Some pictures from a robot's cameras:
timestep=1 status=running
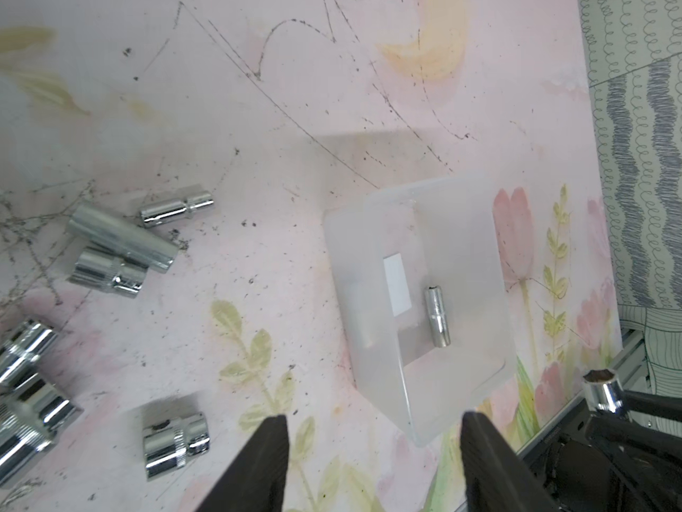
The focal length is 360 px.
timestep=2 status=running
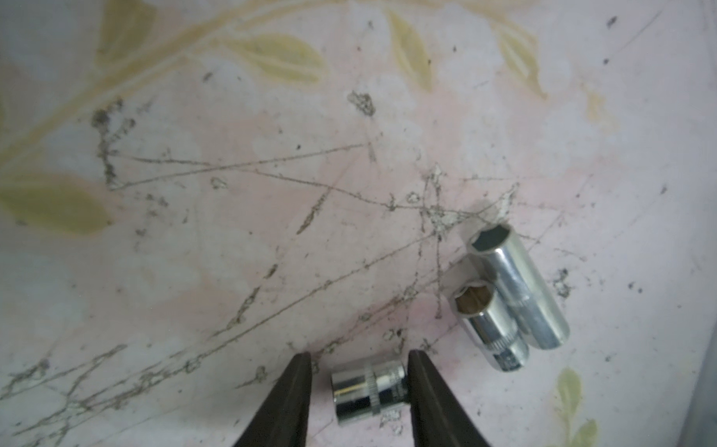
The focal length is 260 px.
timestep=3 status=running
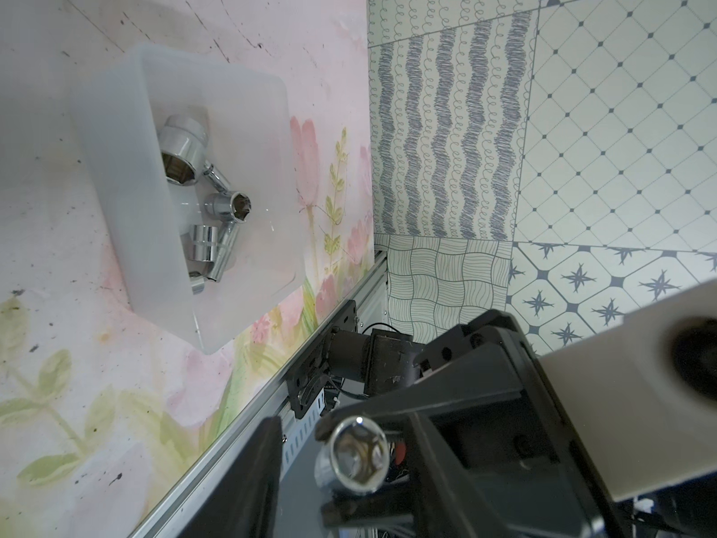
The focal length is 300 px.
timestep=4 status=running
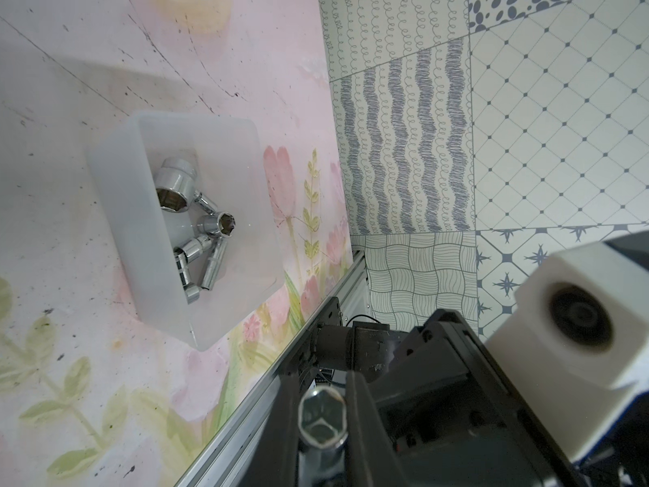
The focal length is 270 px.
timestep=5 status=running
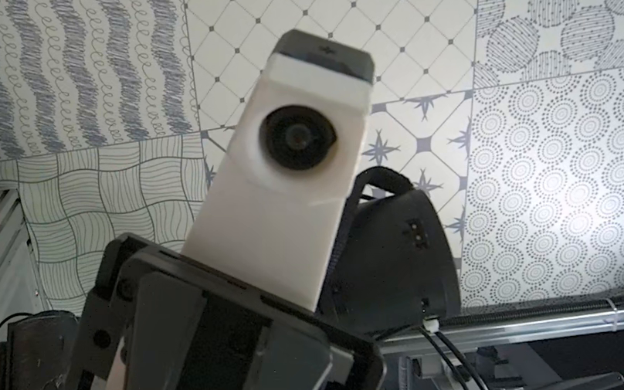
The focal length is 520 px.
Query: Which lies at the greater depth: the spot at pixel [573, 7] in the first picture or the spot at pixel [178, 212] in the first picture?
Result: the spot at pixel [573, 7] in the first picture
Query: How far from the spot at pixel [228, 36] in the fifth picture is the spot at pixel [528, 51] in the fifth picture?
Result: 36.3 cm
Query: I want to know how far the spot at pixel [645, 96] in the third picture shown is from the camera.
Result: 46.8 cm
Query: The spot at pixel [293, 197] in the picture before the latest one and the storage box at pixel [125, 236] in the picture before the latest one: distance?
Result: 25.9 cm
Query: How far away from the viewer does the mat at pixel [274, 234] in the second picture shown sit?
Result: 9.0 cm
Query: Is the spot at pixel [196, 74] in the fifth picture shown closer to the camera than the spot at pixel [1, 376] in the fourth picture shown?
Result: no
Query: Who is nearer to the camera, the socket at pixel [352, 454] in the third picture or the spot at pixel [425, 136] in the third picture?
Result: the socket at pixel [352, 454] in the third picture
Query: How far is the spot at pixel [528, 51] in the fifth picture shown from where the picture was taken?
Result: 73.3 cm
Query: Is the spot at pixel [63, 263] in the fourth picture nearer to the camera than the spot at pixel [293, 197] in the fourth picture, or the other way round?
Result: the spot at pixel [63, 263] in the fourth picture
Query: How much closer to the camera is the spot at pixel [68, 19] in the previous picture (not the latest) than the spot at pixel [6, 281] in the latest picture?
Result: 38.0 cm
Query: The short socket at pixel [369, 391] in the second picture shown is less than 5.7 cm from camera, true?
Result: no
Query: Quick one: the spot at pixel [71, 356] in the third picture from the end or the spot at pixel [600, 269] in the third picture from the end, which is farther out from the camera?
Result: the spot at pixel [600, 269] in the third picture from the end
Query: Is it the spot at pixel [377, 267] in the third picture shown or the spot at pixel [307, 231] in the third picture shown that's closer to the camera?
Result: the spot at pixel [307, 231] in the third picture shown
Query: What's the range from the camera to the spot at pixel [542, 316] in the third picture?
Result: 64.1 cm
